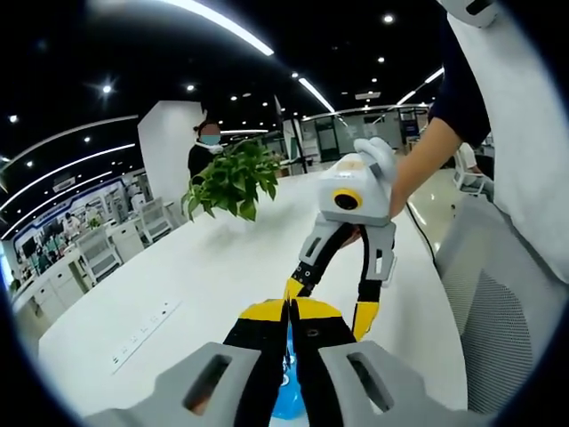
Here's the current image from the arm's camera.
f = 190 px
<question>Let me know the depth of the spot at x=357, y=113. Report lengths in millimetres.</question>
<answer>4731 mm</answer>
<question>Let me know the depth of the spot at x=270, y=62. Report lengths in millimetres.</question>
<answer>2588 mm</answer>
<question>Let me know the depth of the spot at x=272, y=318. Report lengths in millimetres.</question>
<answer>83 mm</answer>
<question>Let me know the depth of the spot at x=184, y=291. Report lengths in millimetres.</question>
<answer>418 mm</answer>
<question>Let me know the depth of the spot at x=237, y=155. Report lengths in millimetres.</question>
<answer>661 mm</answer>
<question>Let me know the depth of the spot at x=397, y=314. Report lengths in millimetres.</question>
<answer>236 mm</answer>
